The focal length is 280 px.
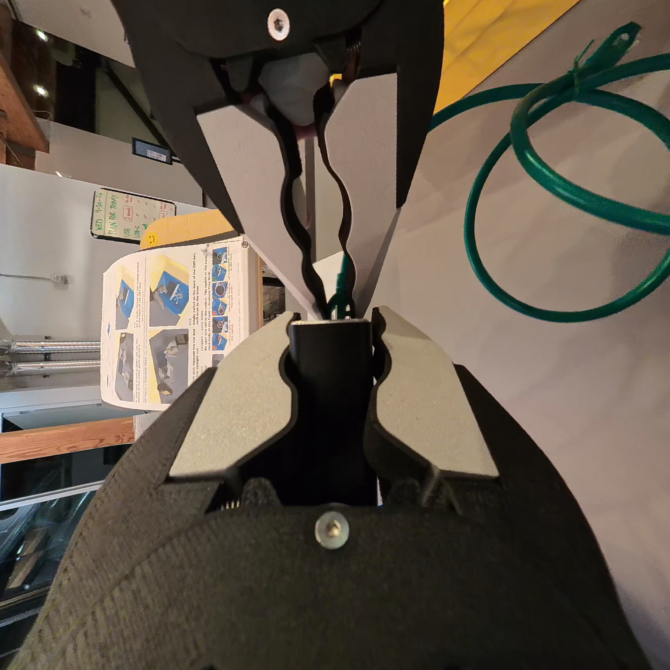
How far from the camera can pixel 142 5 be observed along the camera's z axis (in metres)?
0.074

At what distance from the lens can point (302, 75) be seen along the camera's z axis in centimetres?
9.8

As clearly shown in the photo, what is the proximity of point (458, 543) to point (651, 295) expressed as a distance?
25.4 centimetres

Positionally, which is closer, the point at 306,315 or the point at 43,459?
the point at 306,315

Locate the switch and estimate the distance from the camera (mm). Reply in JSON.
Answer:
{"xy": [332, 391], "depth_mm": 89}

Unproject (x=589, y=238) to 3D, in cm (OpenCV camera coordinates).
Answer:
(20.1, -7.6, 22.2)

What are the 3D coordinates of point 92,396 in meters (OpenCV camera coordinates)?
(-2.770, 0.704, 3.213)

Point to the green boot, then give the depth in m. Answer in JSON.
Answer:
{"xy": [341, 286], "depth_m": 0.134}

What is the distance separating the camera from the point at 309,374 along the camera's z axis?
8.9 centimetres

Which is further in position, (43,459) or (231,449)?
(43,459)

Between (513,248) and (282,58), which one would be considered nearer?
(282,58)

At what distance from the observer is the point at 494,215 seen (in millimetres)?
286

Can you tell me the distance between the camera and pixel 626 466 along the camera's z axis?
0.673 ft

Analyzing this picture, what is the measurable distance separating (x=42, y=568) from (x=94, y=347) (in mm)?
2814

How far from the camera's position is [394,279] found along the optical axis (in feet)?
1.344

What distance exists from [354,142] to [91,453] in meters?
5.294

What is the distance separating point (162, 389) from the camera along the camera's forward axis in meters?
0.481

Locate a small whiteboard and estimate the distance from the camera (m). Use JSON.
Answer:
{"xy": [130, 214], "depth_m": 1.327}

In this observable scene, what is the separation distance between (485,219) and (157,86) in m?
0.300

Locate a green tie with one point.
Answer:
(583, 72)

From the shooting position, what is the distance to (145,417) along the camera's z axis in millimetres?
1481
